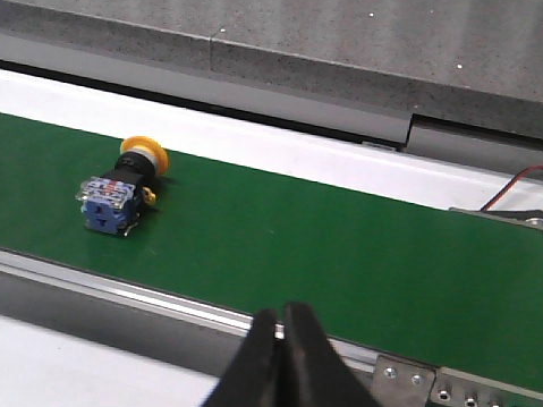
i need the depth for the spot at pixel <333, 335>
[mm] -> 332
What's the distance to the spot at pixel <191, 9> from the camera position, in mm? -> 666
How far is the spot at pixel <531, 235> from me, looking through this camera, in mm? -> 414
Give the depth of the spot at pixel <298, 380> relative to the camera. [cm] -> 8.5
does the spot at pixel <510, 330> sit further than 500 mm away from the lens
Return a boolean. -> false
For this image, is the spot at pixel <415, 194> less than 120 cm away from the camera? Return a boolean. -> true
